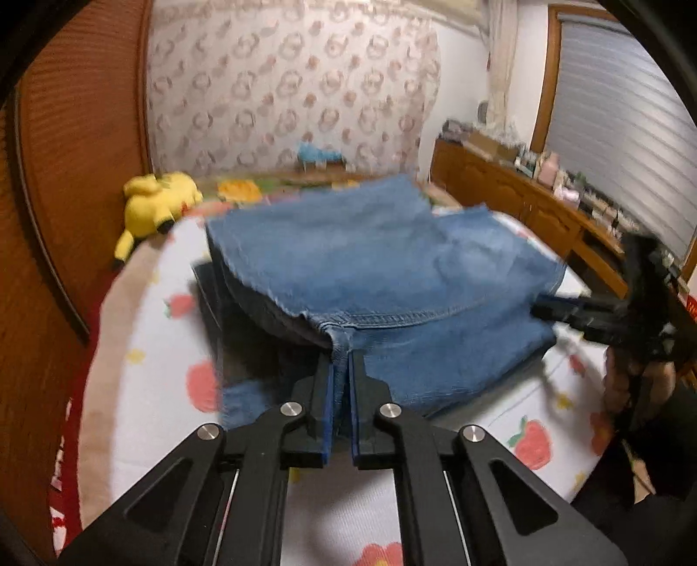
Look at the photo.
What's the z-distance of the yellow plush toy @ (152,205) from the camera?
approx. 0.657 metres

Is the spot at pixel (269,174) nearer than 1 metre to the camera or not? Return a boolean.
false

